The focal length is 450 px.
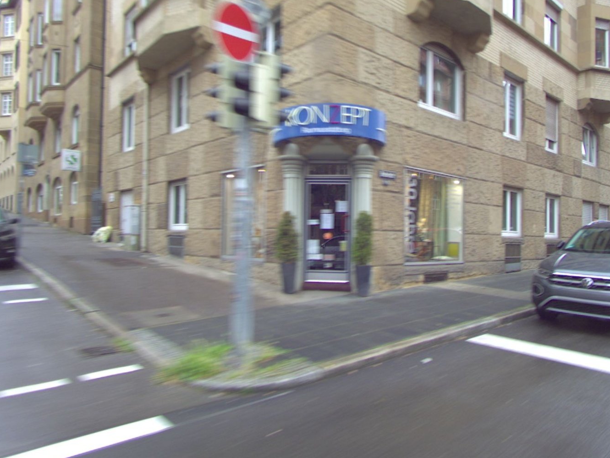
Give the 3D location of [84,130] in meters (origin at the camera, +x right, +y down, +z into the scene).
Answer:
(-9.94, -4.28, 20.37)

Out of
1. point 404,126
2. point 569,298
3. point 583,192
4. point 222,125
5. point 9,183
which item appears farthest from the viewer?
point 9,183

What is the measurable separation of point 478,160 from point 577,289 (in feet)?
19.8

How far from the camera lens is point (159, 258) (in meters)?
13.1

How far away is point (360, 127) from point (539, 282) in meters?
3.82

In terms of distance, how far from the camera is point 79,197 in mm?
20667

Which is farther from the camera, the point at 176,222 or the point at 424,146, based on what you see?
the point at 176,222

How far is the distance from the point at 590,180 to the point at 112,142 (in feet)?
59.4

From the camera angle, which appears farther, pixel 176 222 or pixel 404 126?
pixel 176 222

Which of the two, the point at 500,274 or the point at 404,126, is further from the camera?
the point at 500,274

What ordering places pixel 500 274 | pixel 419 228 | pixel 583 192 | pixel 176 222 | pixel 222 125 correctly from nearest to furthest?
1. pixel 222 125
2. pixel 419 228
3. pixel 500 274
4. pixel 176 222
5. pixel 583 192

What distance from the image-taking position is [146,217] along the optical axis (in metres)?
14.6

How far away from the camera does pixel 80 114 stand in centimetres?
2093

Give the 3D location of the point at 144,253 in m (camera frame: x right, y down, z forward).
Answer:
(-4.97, 0.72, 14.04)

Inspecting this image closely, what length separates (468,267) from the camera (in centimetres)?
1149

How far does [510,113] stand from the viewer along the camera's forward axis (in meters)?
13.4

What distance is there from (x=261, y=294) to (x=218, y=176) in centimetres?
396

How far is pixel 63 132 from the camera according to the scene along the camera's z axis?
76.4 ft

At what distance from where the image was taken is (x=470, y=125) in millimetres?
11515

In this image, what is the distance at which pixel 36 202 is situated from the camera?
28504mm

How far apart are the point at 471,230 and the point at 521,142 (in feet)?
12.3

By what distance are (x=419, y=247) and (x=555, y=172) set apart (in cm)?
705

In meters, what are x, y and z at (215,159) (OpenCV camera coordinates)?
(-2.24, -1.67, 11.35)
